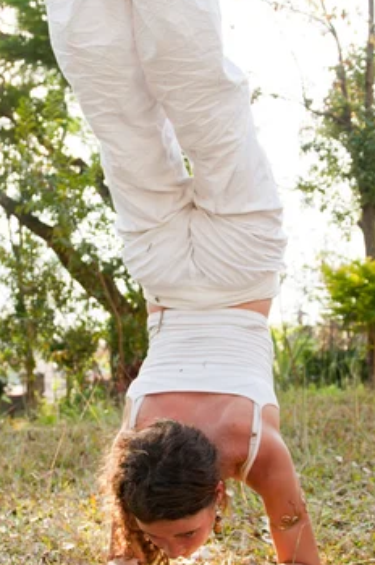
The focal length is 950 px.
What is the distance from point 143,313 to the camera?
9554mm

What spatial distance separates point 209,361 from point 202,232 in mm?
441

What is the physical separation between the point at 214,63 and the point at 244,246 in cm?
58

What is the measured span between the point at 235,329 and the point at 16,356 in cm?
745

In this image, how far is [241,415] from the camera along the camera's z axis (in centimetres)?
275

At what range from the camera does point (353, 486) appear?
444 cm

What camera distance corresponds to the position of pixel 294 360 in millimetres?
9138

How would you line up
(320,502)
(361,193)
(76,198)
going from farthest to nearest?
(361,193) → (76,198) → (320,502)

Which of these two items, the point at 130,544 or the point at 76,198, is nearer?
the point at 130,544

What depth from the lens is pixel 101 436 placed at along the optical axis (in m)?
5.52

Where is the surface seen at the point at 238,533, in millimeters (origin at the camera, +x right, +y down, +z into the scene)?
(197, 977, 3798)

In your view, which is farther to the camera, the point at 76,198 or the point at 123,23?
the point at 76,198

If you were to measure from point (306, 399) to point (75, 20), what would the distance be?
459 centimetres

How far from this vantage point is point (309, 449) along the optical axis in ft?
17.0

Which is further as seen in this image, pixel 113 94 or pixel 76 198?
pixel 76 198

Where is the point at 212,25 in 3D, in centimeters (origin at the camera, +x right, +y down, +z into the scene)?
(7, -75, 277)

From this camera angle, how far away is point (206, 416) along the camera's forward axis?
9.11 feet

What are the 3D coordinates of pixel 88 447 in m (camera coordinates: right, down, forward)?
(-0.56, 0.92, 5.37)

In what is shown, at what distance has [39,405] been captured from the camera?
9.54 meters

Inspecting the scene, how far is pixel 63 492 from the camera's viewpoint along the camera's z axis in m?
4.35

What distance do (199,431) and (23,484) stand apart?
2.12 metres

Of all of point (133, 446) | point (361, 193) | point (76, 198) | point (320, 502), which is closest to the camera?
point (133, 446)

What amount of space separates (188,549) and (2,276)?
7947mm
